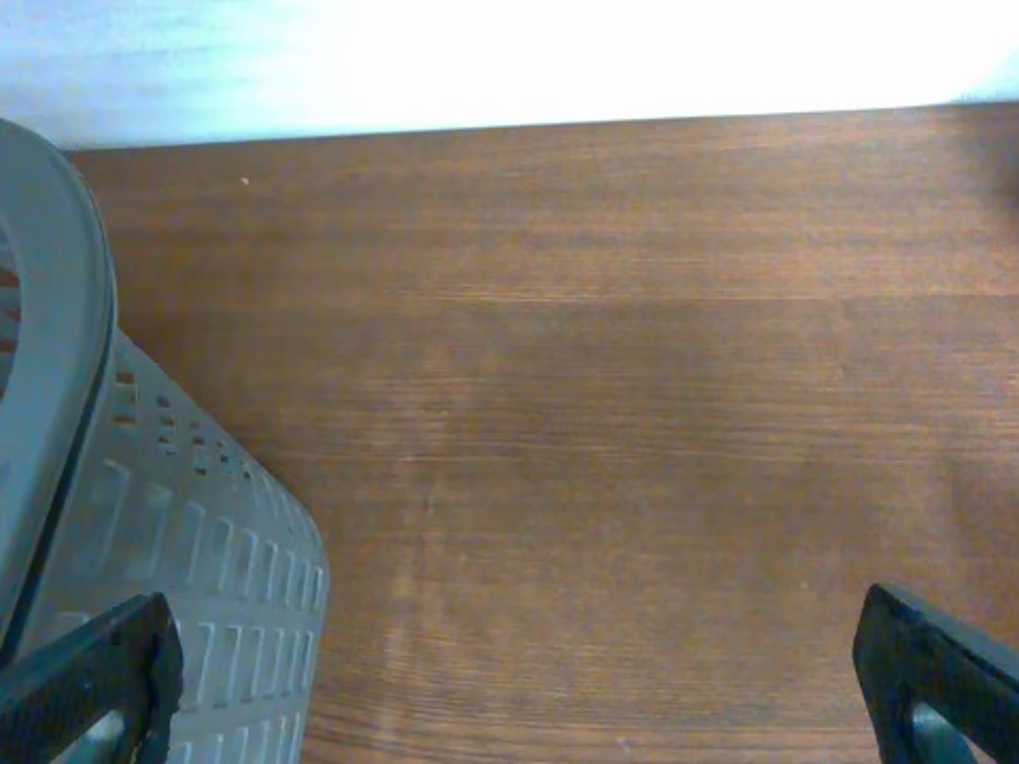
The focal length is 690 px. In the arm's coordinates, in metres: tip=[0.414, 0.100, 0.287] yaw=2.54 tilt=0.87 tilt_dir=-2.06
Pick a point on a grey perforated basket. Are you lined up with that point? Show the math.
Grey perforated basket: at (49, 489)
Going straight down, the gripper lands at: (592, 668)
Offset right in the picture ~ -0.100 m
Offset up in the picture ~ 0.029 m
Picture right, in the arm's axes = (cos(yaw), sin(yaw)) = (cos(2.54), sin(2.54)) = (-0.824, 0.566)
Picture up, in the arm's axes = (-sin(yaw), cos(yaw)) = (-0.566, -0.824)
Move = offset right * picture right + offset up * picture up = -0.100 * (-0.824, 0.566) + 0.029 * (-0.566, -0.824) = (0.066, -0.080) m
Target = tip + move = (0.414, 0.100) + (0.066, -0.080) = (0.480, 0.020) m
Distance to move = sqrt(0.066**2 + (-0.080)**2) = 0.104 m
Lined up (within 0.02 m)? 0.104 >= 0.02, so no
